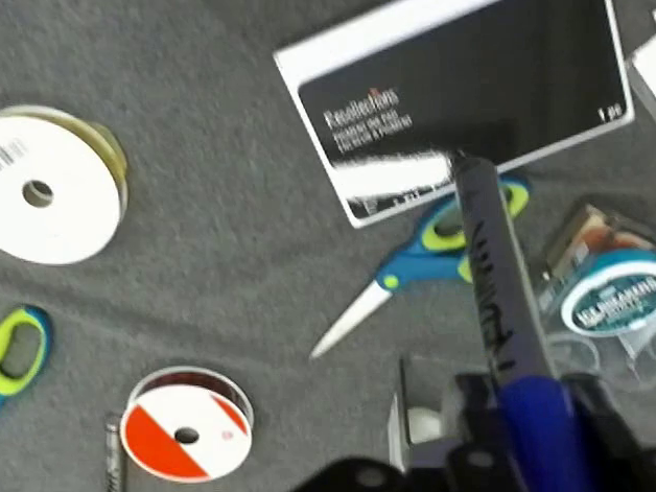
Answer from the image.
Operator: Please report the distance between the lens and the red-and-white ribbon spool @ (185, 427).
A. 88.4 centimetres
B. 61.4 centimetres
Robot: B. 61.4 centimetres
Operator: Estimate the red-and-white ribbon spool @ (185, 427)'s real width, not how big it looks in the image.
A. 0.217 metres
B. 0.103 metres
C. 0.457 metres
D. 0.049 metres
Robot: B. 0.103 metres
